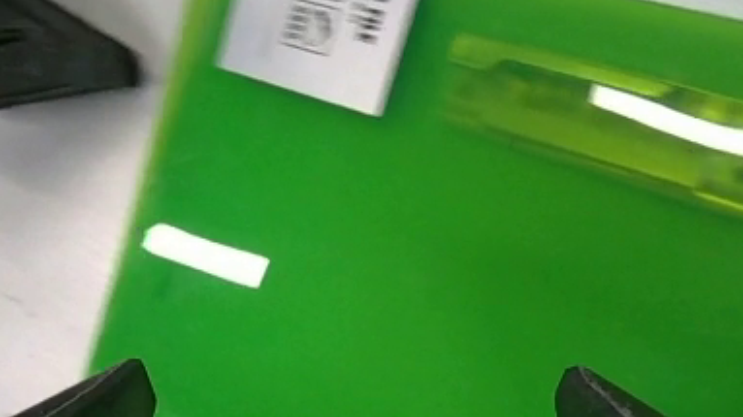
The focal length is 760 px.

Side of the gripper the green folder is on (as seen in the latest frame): right
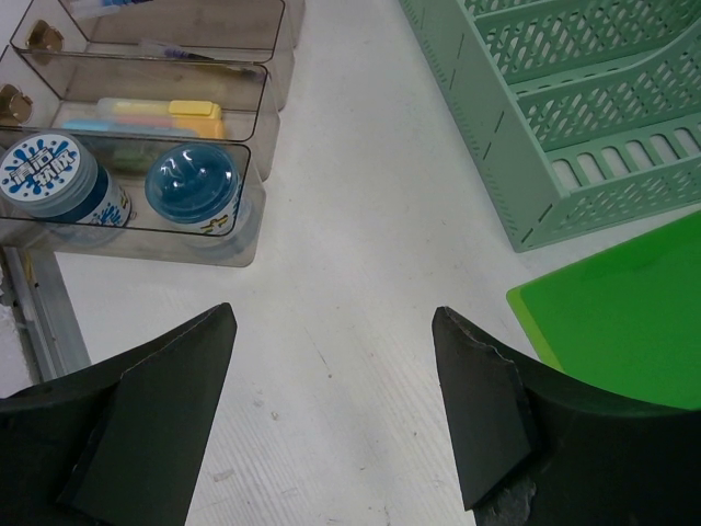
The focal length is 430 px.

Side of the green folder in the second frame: right.
